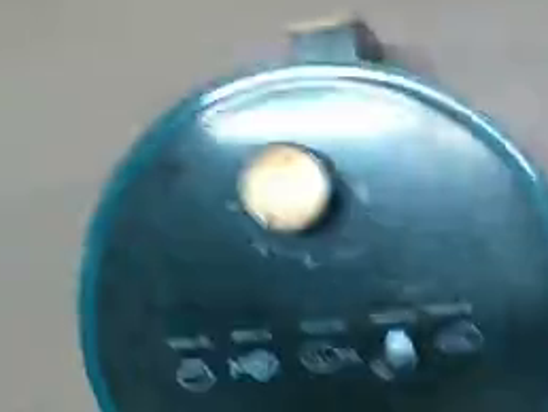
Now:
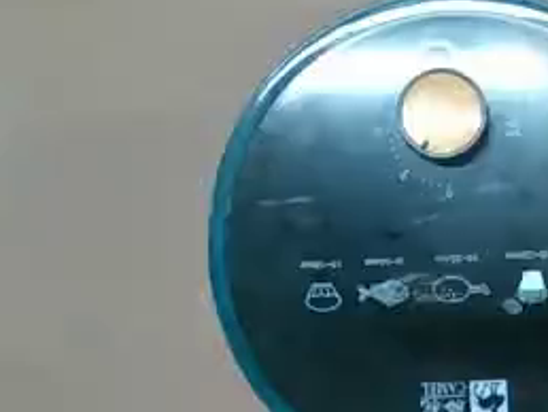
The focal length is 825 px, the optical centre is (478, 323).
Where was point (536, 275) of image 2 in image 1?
[401, 335]
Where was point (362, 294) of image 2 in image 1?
[233, 369]
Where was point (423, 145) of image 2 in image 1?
[270, 219]
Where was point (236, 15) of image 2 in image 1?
[148, 86]
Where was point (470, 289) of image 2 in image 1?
[339, 356]
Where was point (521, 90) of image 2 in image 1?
[366, 155]
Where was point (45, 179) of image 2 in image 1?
out of view
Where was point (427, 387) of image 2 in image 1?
out of view
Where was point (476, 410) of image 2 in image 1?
out of view
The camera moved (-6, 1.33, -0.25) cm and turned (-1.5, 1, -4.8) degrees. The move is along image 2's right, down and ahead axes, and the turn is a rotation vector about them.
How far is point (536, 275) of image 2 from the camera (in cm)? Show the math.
Same point in image 1: (401, 335)
Lens distortion: small
Corrected for the turn = (401, 335) rotated by (1.5, -1, 4.8) degrees = (387, 306)
Parallax in x = 387 - 536 = -149 px
Pixels from centre = 387 - 478 = -91 px
Depth = (focal length · move right - pixels from centre · move ahead) / parallax = (825 · (-6) - (-91) · (-0.25)) / (-149) = (-4950 - 22.75) / (-149) = -4972.75 / (-149) = 33.4 cm
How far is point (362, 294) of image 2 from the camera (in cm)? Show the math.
Same point in image 1: (233, 369)
Lens distortion: small
Corrected for the turn = (233, 369) rotated by (1.5, -1, 4.8) degrees = (215, 326)
Parallax in x = 215 - 362 = -147 px
Pixels from centre = 215 - 478 = -263 px
Depth = (focal length · move right - pixels from centre · move ahead) / parallax = (825 · (-6) - (-263) · (-0.25)) / (-147) = (-4950 - 65.75) / (-147) = -5015.75 / (-147) = 34.1 cm
